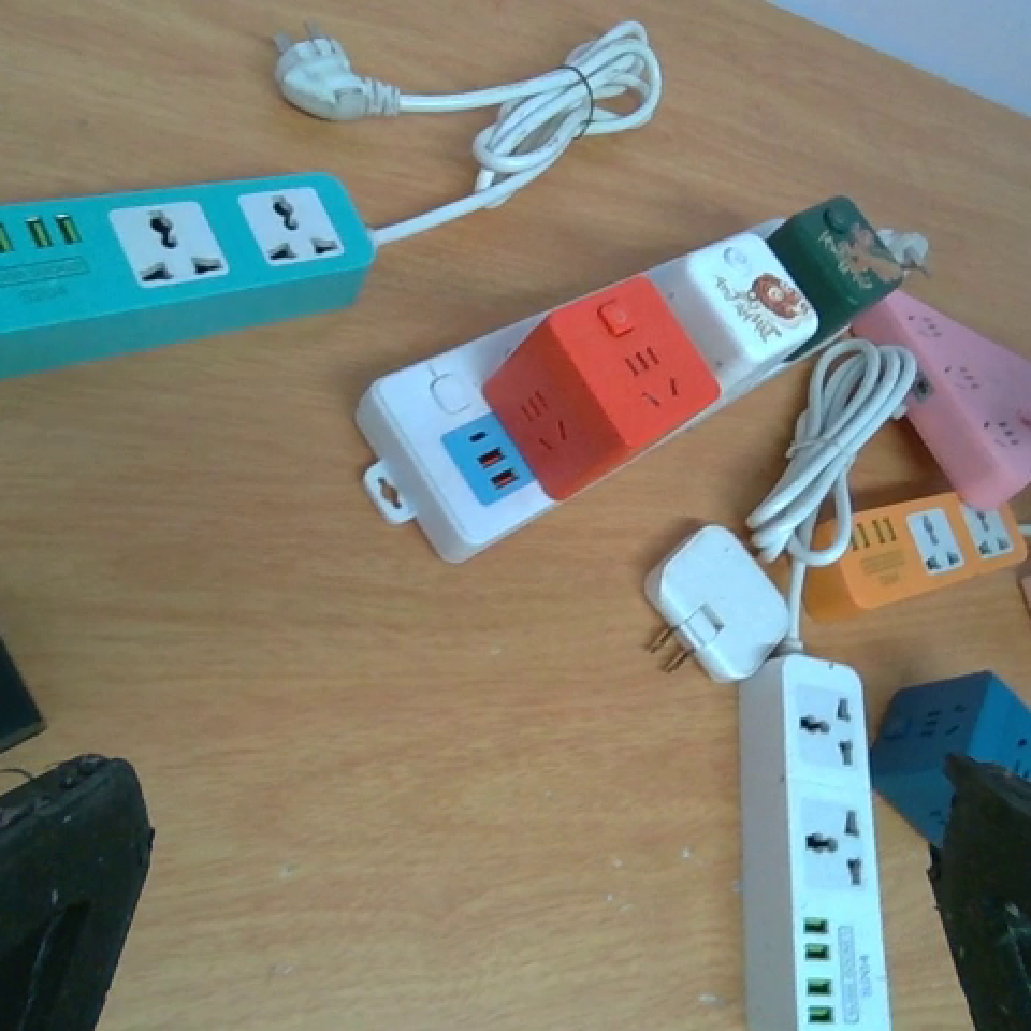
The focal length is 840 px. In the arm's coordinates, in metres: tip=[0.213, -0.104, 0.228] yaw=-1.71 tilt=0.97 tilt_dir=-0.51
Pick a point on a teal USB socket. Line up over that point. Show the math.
Teal USB socket: pixel (48, 284)
Spot straight below the gripper: (219, 851)
Error right in the picture: about -0.090 m
Error up in the picture: about 0.177 m
Picture right, in the arm's axes = (cos(yaw), sin(yaw)) = (cos(-1.71), sin(-1.71)) = (-0.139, -0.990)
Picture up, in the arm's axes = (-sin(yaw), cos(yaw)) = (0.990, -0.139)
Move = error right * picture right + error up * picture up = -0.090 * (-0.139, -0.990) + 0.177 * (0.990, -0.139) = (0.188, 0.064) m
New position = tip + move = (0.213, -0.104) + (0.188, 0.064) = (0.401, -0.040) m
Length of the move = sqrt(0.188^2 + 0.064^2) = 0.199 m
Lined up before the move (within 0.02 m)? 0.199 >= 0.02, so no
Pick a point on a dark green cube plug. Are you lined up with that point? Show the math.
Dark green cube plug: pixel (830, 248)
Spot straight below the gripper: (219, 851)
Error right in the picture: about 0.221 m
Error up in the picture: about 0.273 m
Picture right, in the arm's axes = (cos(yaw), sin(yaw)) = (cos(-1.71), sin(-1.71)) = (-0.139, -0.990)
Picture up, in the arm's axes = (-sin(yaw), cos(yaw)) = (0.990, -0.139)
Move = error right * picture right + error up * picture up = 0.221 * (-0.139, -0.990) + 0.273 * (0.990, -0.139) = (0.240, -0.257) m
New position = tip + move = (0.213, -0.104) + (0.240, -0.257) = (0.453, -0.361) m
Length of the move = sqrt(0.240^2 + (-0.257)^2) = 0.352 m
Lined up (within 0.02 m)? 0.352 >= 0.02, so no
